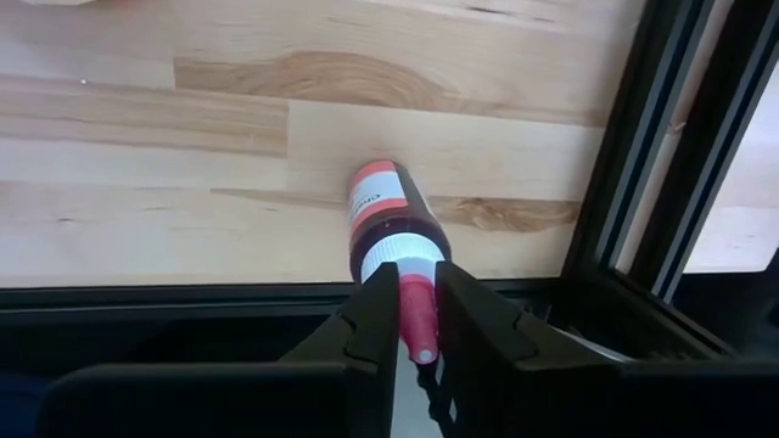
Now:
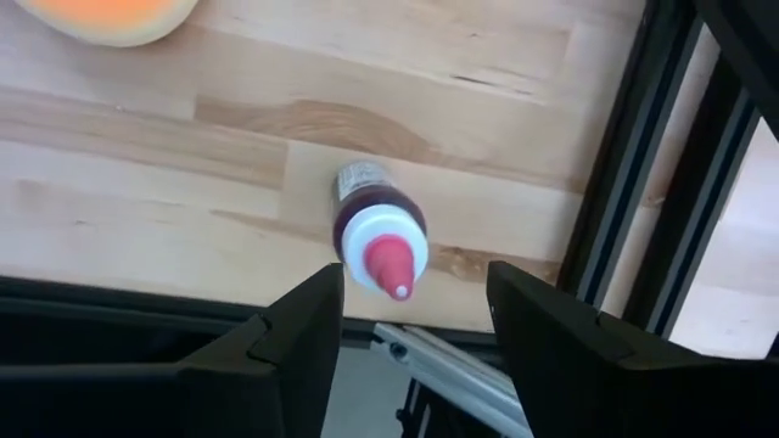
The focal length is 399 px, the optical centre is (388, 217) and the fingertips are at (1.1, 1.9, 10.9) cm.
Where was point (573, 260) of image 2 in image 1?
[597, 195]
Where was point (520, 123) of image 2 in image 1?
[540, 56]
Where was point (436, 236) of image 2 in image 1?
[457, 190]
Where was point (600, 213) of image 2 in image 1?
[627, 146]
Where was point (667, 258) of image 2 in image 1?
[690, 186]
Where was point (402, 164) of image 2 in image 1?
[417, 115]
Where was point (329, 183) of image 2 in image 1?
[340, 144]
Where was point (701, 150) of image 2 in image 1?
[728, 68]
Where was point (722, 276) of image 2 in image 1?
[735, 196]
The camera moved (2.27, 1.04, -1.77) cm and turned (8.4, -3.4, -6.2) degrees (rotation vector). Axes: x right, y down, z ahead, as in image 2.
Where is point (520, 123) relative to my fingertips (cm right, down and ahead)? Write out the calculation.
Same point in image 1: (540, 56)
Lens distortion: small
Corrected for the turn = (540, 56) rotated by (-8.4, 3.4, 6.2) degrees = (574, 135)
Shift in x = 574 - 520 = 54 px
Pixels from centre = 574 - 388 = 186 px
Depth = (focal length * move right - pixels from centre * move ahead) / shift = (399 * 2.27 - 186 * (-1.77)) / 54 = (905.73 - (-329.22)) / 54 = 1234.95 / 54 = 22.9 cm
Right of the camera = (x - centre x) * depth / focal length = (520 - 388) * 22.9 / 399 = 7.6 cm
Down from the camera = (y - centre y) * depth / focal length = (123 - 217) * 22.9 / 399 = -5.4 cm
Offset = (right, down, depth) - fingertips = (7.6, -5.4, 22.9) - (1.1, 1.9, 10.9) = (6.5, -7.3, 12.0) cm
Would closing now pinch that exact spot? no
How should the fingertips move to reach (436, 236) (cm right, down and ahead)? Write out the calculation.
Same point in image 1: (457, 190)
Lens distortion: small
Corrected for the turn = (457, 190) rotated by (-8.4, 3.4, 6.2) degrees = (481, 258)
Shift in x = 481 - 436 = 45 px
Pixels from centre = 481 - 388 = 93 px
Depth = (focal length * move right - pixels from centre * move ahead) / shift = (399 * 2.27 - 93 * (-1.77)) / 45 = (905.73 - (-164.61)) / 45 = 1070.34 / 45 = 23.8 cm
Right of the camera = (x - centre x) * depth / focal length = (436 - 388) * 23.8 / 399 = 2.9 cm
Down from the camera = (y - centre y) * depth / focal length = (236 - 217) * 23.8 / 399 = 1.1 cm
Offset = (right, down, depth) - fingertips = (2.9, 1.1, 23.8) - (1.1, 1.9, 10.9) = (1.8, -0.8, 12.9) cm
Would closing now pinch that exact spot? no
